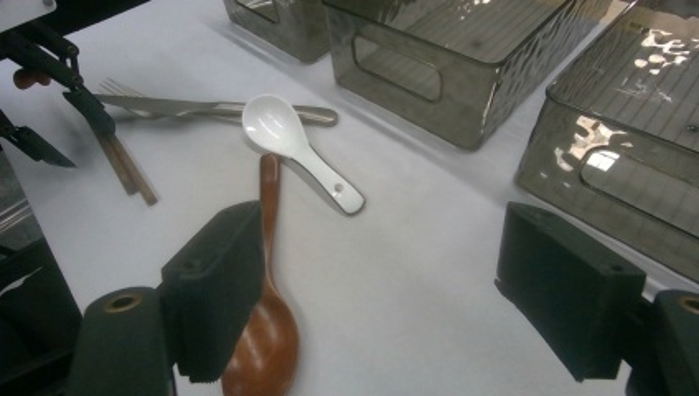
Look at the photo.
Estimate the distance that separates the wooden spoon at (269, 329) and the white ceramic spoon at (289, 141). 6 inches
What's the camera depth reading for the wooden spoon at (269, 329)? 7 inches
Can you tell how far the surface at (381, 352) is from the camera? 8 inches
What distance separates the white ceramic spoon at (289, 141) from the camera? 11 inches
